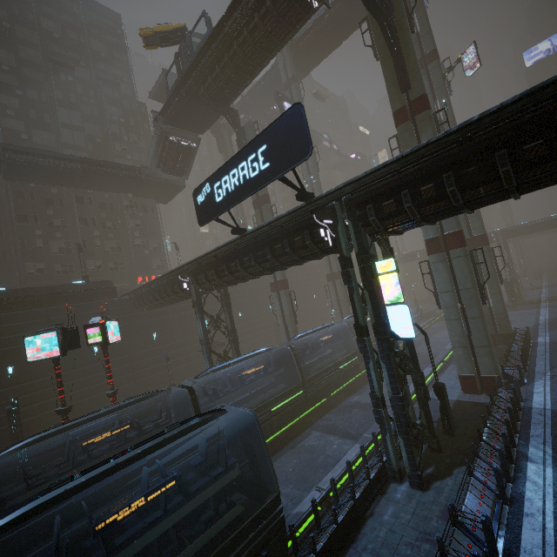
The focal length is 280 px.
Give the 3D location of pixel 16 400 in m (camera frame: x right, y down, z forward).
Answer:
(-17.97, 8.40, 19.14)

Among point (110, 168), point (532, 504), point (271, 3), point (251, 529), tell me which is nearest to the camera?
point (251, 529)

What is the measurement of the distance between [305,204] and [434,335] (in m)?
35.3

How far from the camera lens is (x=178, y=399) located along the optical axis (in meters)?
15.6

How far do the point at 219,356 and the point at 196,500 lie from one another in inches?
547

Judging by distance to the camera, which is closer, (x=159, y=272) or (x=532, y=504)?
(x=532, y=504)

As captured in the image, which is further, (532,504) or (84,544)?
(532,504)

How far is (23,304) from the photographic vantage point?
79.5ft

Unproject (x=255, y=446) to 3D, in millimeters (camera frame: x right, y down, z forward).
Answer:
(-805, 5882, 9727)

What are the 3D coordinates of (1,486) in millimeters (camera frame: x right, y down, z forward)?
(-18569, 13963, 18656)

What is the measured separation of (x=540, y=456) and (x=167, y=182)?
4001 centimetres

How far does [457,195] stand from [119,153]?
154 ft

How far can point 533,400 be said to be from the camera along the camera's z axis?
15.3 meters

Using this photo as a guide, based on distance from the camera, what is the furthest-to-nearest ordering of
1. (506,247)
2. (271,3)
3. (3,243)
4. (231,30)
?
(506,247) > (3,243) > (231,30) > (271,3)

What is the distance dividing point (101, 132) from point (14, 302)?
1204 inches

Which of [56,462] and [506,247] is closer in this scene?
[56,462]

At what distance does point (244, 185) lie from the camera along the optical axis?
11.9 metres

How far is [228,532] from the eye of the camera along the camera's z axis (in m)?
8.51

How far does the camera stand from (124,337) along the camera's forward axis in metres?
29.0

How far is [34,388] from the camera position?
23.4 metres

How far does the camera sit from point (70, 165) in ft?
96.0

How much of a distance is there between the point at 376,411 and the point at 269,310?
32.6 m

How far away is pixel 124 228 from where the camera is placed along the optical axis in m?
40.8
